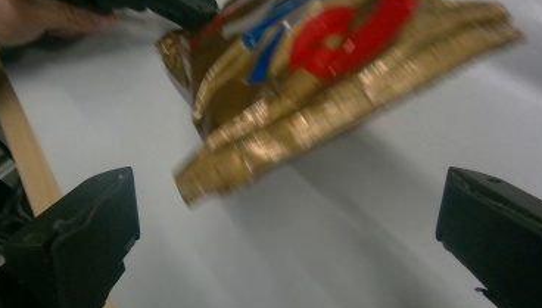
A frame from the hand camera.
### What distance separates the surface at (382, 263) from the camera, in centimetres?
Looks like 13.4cm.

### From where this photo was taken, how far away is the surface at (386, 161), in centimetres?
15.4cm, roughly.

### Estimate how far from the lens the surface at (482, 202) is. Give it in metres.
I'd estimate 0.074m.

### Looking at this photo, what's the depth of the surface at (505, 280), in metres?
It's 0.070m away.

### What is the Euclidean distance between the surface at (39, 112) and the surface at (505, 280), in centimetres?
My estimate is 28.2cm.

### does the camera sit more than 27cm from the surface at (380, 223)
No.

